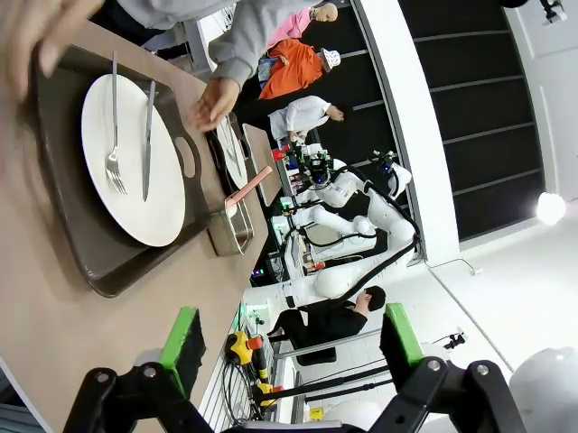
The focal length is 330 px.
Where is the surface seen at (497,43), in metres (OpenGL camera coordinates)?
(3.281, 2.792, -3.862)

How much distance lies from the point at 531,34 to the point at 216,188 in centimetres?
536.5

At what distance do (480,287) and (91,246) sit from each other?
14.222ft

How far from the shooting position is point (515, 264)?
148.08 inches

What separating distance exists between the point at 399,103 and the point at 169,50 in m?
3.114

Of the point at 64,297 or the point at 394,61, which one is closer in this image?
the point at 64,297

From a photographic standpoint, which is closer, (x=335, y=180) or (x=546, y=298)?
(x=335, y=180)

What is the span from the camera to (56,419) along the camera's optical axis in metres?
0.185

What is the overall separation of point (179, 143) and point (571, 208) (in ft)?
19.413

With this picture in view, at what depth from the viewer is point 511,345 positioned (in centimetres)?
251.2

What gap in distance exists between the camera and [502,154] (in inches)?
170.24

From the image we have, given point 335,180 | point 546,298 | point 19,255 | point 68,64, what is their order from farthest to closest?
point 546,298 > point 335,180 > point 68,64 > point 19,255

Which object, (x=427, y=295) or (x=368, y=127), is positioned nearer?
(x=427, y=295)

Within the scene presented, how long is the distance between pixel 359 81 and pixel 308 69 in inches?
66.59

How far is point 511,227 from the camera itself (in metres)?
4.609

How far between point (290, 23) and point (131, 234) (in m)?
2.583

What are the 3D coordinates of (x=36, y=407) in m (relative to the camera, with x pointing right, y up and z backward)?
(-0.197, -0.146, -0.172)

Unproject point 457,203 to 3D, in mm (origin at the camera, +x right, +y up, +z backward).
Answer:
(2611, 281, -4598)

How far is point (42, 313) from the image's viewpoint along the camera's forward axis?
0.219 metres

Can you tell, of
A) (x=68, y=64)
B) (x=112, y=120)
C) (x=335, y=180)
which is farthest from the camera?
(x=335, y=180)

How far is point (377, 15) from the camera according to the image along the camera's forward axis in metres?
3.958

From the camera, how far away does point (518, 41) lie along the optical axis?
12.144 ft

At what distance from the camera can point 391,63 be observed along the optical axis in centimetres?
412.4
